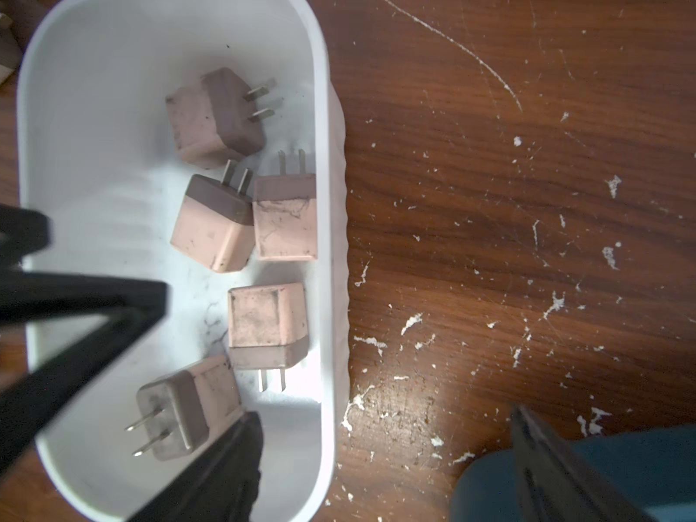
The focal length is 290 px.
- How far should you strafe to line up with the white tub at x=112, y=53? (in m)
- left 0.150 m
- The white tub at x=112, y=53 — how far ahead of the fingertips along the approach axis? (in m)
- 0.132 m
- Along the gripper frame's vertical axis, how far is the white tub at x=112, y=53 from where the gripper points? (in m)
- up 0.113 m
